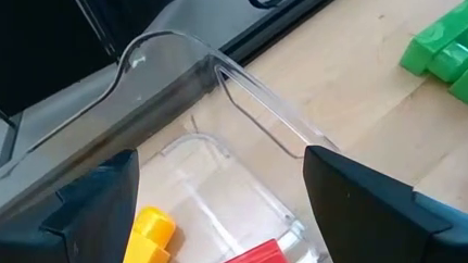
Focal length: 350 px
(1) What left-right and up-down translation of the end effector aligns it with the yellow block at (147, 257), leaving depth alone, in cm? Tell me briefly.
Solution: Needs 3.6 centimeters left and 11.1 centimeters down to point at the yellow block at (147, 257).
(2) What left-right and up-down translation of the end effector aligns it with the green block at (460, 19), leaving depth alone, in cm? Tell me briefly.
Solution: Needs 19.5 centimeters right and 2.9 centimeters up to point at the green block at (460, 19).
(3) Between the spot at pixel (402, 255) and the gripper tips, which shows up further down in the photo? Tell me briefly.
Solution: In the photo, the spot at pixel (402, 255) appears further down.
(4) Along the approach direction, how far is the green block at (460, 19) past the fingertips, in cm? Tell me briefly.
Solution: 17.3 centimeters.
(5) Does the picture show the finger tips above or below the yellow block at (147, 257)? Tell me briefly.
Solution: In the picture, the finger tips are above the yellow block at (147, 257).
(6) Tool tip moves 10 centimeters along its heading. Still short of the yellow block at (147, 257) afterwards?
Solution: no
